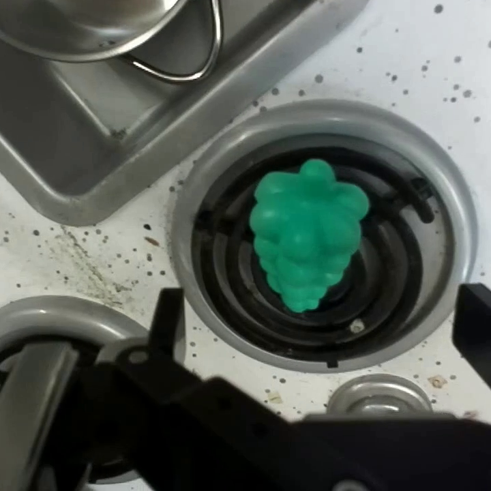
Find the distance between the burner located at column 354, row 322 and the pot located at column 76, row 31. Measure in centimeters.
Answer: 17.3 cm
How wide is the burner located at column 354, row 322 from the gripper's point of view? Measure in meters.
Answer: 0.096 m
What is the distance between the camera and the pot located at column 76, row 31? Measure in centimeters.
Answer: 21.6 cm
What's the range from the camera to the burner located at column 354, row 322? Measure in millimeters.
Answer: 212 mm
